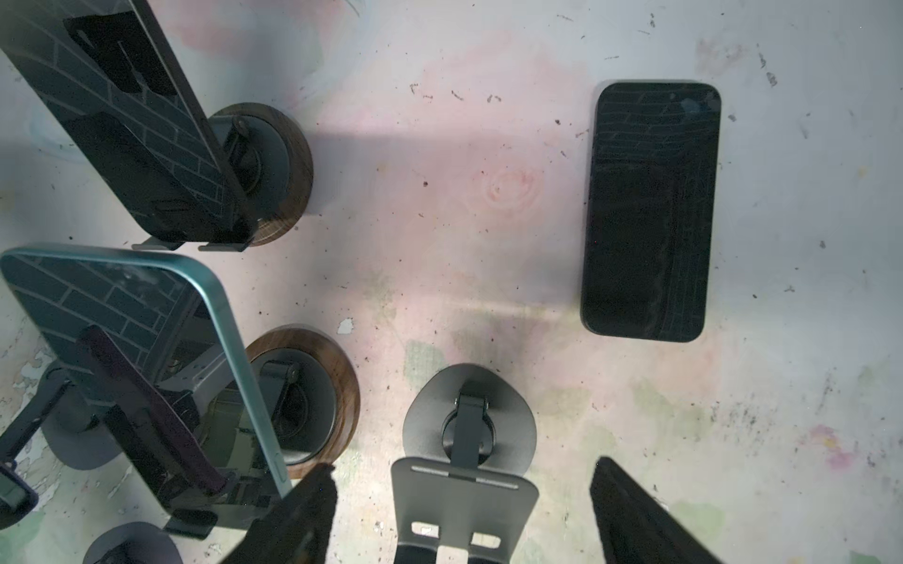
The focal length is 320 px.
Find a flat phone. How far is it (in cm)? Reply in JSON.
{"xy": [649, 209], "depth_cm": 19.8}
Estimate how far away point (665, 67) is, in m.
0.206
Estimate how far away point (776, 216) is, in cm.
19.8
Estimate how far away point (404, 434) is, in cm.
21.2
